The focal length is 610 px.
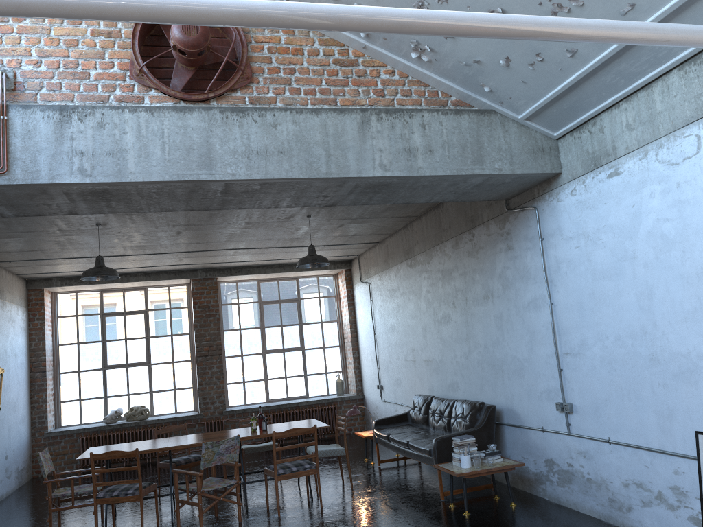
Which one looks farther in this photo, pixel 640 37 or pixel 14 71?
pixel 14 71

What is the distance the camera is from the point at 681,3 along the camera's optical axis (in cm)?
412

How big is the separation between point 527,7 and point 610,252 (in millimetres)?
2300

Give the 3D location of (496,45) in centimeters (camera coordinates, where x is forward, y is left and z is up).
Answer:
(520, -124, 186)

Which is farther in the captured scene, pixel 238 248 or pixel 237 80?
pixel 238 248

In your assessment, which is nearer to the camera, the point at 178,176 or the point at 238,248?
the point at 178,176

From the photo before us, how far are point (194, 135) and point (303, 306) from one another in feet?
31.2

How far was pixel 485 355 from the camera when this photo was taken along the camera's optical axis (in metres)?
8.01

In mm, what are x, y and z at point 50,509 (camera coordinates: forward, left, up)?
(7288, 3604, -2946)

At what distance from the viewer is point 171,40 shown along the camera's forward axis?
529cm

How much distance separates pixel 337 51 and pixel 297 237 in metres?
5.20

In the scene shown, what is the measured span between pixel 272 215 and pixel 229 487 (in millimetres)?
4110

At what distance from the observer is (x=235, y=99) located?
5.52m

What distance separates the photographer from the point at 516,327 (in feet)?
23.6

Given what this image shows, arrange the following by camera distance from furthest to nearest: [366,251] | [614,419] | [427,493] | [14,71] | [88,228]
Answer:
[366,251], [88,228], [427,493], [614,419], [14,71]

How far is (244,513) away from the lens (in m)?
7.49

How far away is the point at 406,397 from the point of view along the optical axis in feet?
36.2

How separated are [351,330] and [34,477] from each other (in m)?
7.03

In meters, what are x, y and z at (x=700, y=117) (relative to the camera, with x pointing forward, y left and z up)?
(4.51, -2.59, 1.08)

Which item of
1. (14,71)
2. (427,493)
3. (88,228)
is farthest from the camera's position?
(88,228)

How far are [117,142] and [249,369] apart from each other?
31.3ft

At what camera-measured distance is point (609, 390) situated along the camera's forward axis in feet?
18.6

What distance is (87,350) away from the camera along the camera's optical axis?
13.2m
